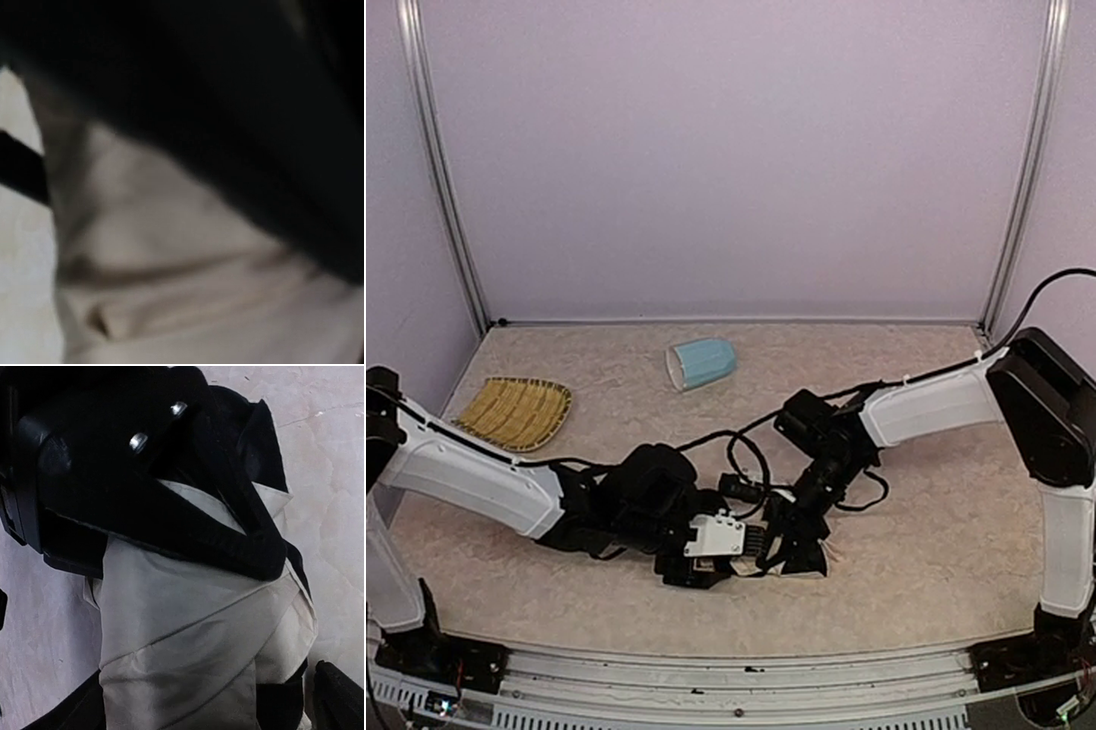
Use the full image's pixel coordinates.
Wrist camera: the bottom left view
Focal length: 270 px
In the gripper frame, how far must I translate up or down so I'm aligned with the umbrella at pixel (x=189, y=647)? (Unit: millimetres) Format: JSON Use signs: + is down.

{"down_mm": -27}

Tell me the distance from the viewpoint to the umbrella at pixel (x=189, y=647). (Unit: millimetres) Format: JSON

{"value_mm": 76}

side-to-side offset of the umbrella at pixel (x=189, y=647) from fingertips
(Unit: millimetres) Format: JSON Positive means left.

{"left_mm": 8}

